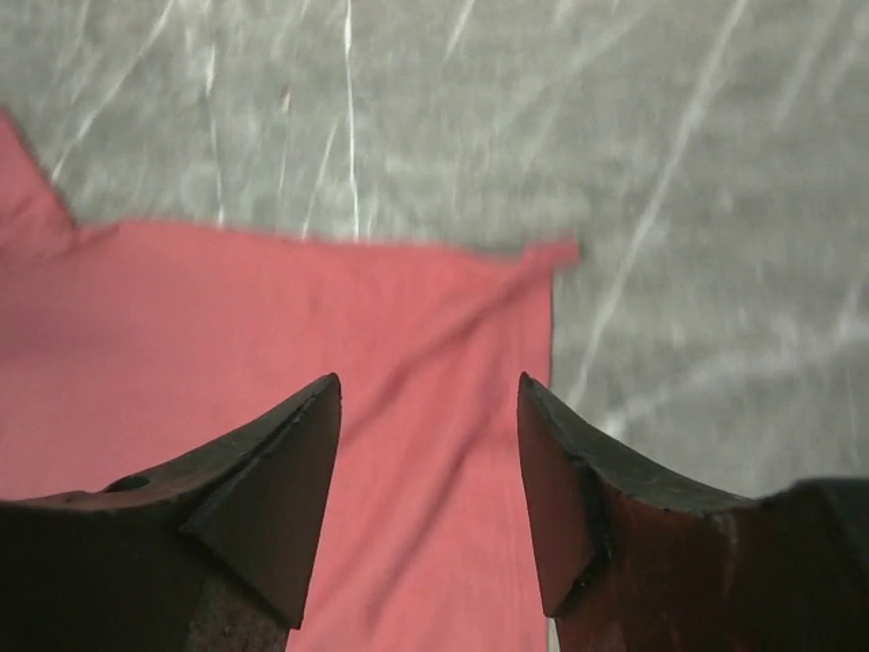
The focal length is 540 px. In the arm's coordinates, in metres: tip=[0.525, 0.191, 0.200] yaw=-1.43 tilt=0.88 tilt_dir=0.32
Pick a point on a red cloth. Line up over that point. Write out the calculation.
Red cloth: pixel (152, 336)
Spot straight below the gripper: (503, 348)
Offset right in the picture ≈ -0.247 m
Offset up in the picture ≈ 0.007 m
Picture right, in the arm's axes = (cos(yaw), sin(yaw)) = (cos(-1.43), sin(-1.43)) = (0.140, -0.990)
Picture up, in the arm's axes = (-sin(yaw), cos(yaw)) = (0.990, 0.140)
Move = offset right × picture right + offset up × picture up = -0.247 × (0.140, -0.990) + 0.007 × (0.990, 0.140) = (-0.028, 0.246) m
Target = tip + move = (0.525, 0.191) + (-0.028, 0.246) = (0.497, 0.437) m
Distance to move = √((-0.028)² + 0.246²) = 0.248 m
Already lined up (within 0.02 m)? 0.248 ≥ 0.02, so no
